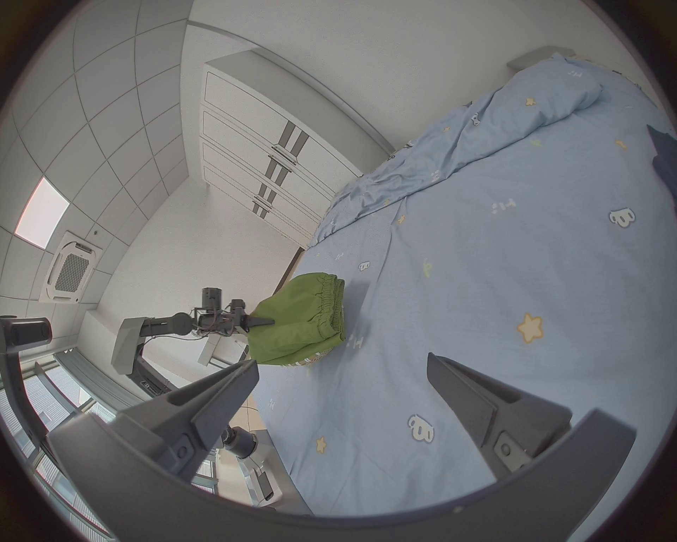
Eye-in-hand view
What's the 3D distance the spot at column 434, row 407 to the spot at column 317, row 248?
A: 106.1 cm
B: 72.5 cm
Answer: A: 106.1 cm
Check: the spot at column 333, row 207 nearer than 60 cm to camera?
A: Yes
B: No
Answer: B: No
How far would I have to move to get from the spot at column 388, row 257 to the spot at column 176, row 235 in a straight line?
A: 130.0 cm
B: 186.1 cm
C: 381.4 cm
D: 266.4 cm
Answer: C: 381.4 cm
